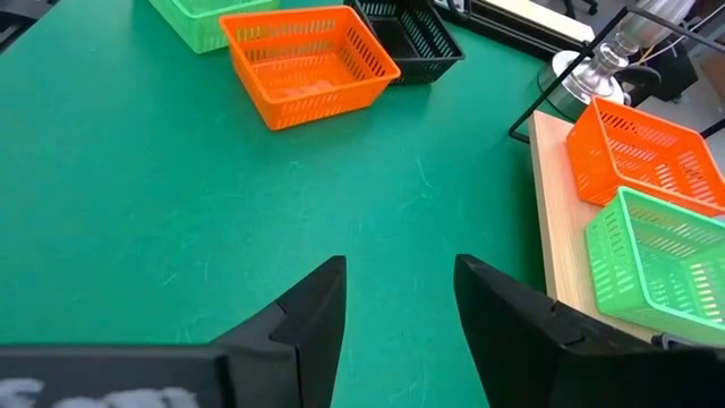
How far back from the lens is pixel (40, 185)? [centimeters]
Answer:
around 27.6cm
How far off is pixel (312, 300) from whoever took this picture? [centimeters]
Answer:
around 7.4cm
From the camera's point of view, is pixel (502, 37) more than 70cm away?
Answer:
no
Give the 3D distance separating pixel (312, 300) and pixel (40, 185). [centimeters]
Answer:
around 31.2cm
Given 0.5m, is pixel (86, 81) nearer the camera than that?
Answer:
yes
